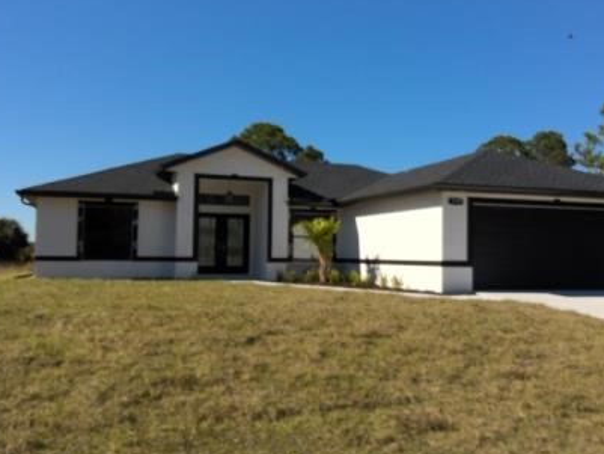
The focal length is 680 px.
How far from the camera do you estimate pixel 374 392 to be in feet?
22.4

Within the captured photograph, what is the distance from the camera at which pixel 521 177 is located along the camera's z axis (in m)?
17.9

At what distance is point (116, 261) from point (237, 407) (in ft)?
49.1

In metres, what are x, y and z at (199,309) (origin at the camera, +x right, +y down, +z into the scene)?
(-1.55, 1.26, 10.52)

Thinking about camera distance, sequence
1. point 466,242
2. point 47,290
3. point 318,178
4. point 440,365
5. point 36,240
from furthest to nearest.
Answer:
point 318,178 > point 36,240 > point 466,242 > point 47,290 > point 440,365

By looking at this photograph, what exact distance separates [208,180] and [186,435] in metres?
16.1

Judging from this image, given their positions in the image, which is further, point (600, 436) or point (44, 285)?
point (44, 285)

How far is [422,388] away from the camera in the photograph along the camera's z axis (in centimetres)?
703

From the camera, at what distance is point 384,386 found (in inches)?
276

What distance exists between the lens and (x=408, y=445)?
5.57m

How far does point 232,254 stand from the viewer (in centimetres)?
2246

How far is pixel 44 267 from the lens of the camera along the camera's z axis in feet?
65.1

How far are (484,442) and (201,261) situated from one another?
17.0m

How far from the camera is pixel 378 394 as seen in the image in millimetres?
6800

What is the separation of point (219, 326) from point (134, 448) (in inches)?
150

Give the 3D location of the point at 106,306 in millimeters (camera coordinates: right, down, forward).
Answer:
(-3000, 1227, 10724)

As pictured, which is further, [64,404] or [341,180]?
[341,180]

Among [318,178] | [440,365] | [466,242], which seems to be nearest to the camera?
[440,365]

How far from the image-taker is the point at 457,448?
552cm

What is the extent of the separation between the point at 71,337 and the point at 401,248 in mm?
11305

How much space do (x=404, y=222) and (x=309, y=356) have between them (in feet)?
35.7

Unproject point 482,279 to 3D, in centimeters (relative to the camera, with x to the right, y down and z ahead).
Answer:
(463, 135, 1731)

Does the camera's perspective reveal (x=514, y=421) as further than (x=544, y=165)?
No
